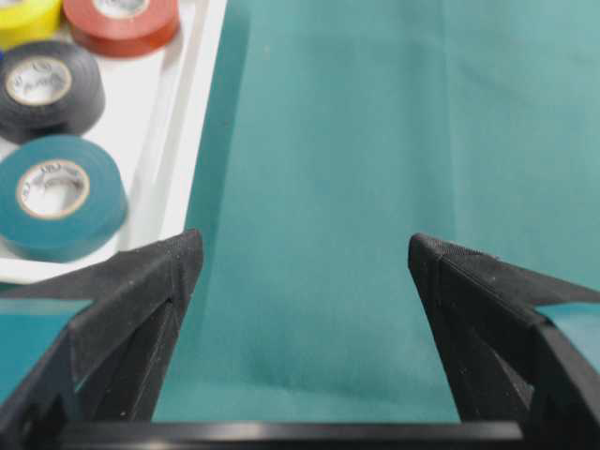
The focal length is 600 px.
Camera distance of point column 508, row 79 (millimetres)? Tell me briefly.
Maybe 416 mm.
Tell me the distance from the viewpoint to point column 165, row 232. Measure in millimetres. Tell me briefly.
Its depth is about 291 mm.
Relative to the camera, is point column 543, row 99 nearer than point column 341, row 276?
nope
